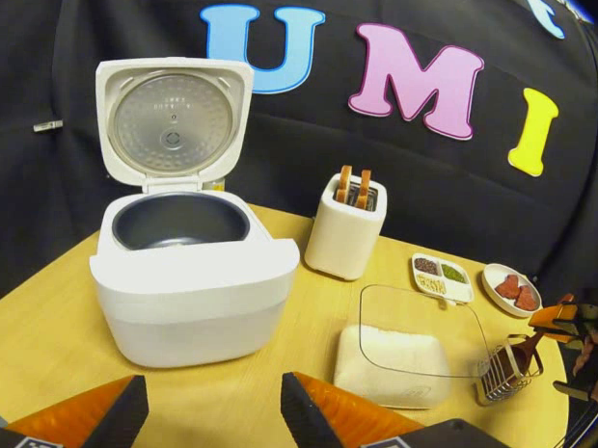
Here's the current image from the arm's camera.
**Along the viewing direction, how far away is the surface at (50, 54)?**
58.3 cm.

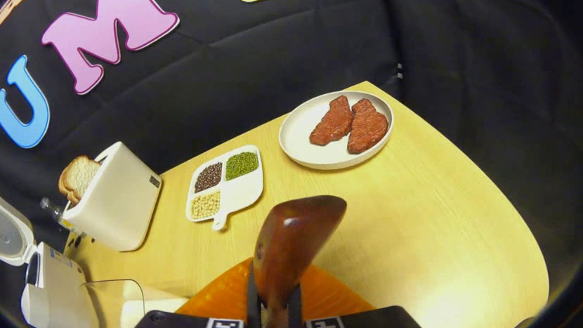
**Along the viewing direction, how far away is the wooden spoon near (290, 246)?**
7.9 cm.

